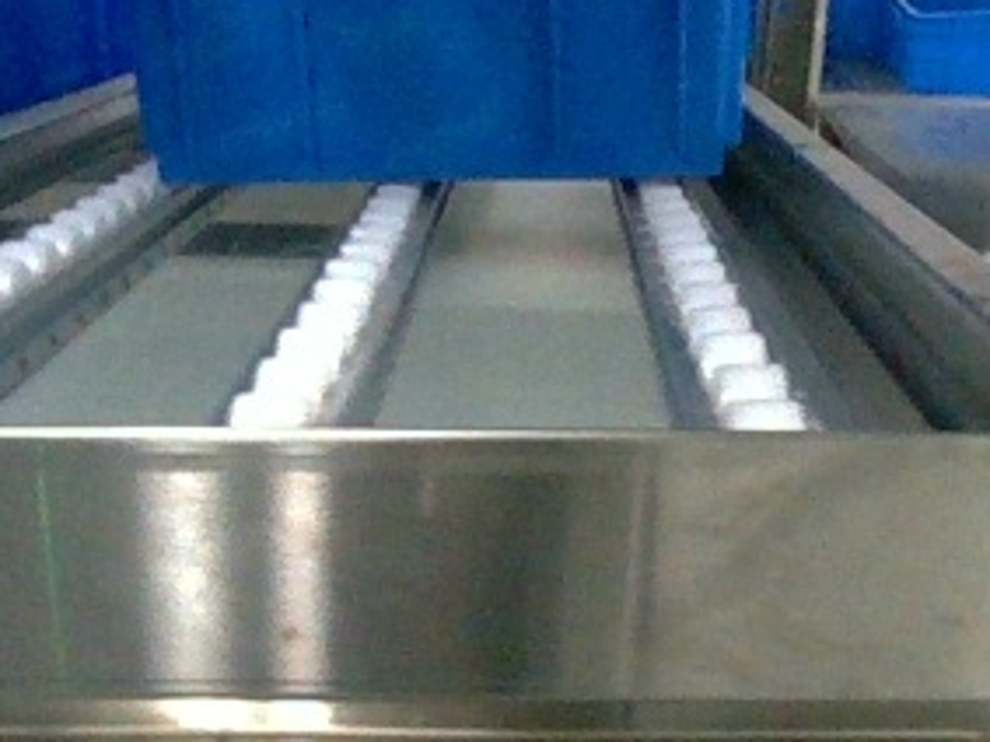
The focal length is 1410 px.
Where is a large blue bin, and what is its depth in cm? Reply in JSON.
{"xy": [495, 12], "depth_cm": 73.2}
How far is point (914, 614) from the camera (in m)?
0.323
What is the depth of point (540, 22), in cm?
73.3
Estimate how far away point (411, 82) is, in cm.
74.9
